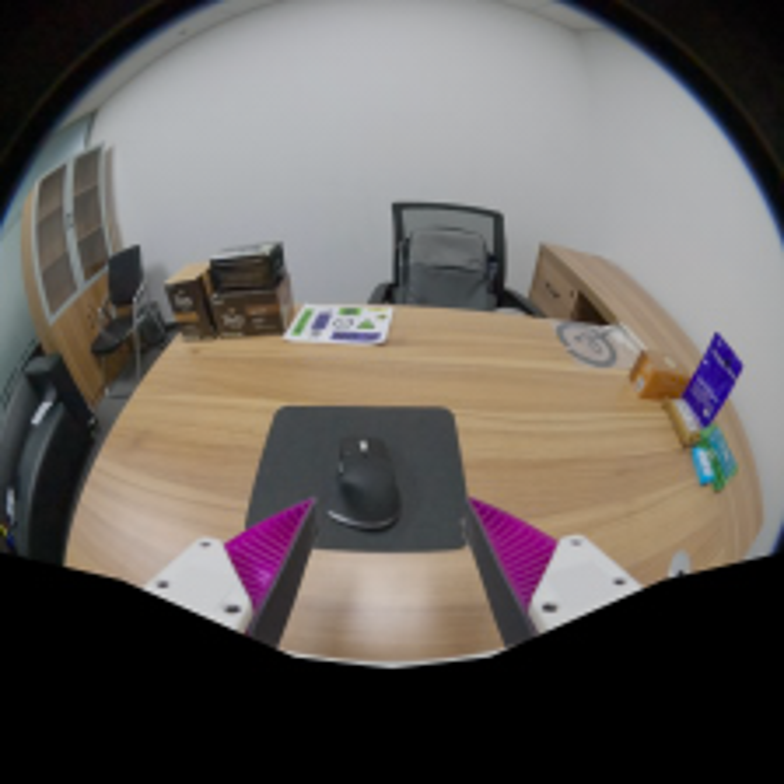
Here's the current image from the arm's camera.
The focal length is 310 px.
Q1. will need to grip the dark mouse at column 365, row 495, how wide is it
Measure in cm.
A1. 5.9 cm

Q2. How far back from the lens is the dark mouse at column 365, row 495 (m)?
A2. 0.300 m

